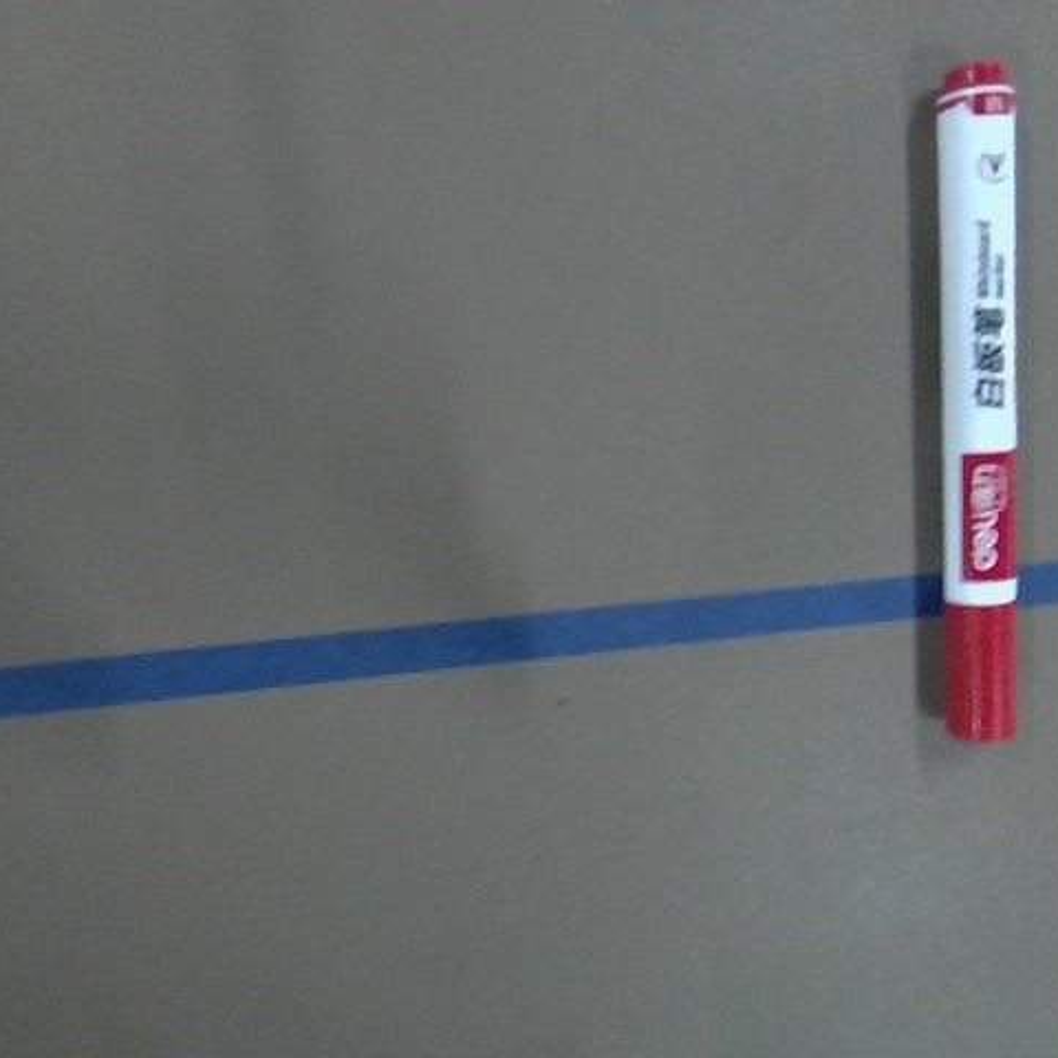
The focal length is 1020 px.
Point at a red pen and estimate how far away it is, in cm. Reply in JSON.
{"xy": [973, 104], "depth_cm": 20.9}
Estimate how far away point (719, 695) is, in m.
0.228
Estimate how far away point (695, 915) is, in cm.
23.3
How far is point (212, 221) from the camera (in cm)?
19.8
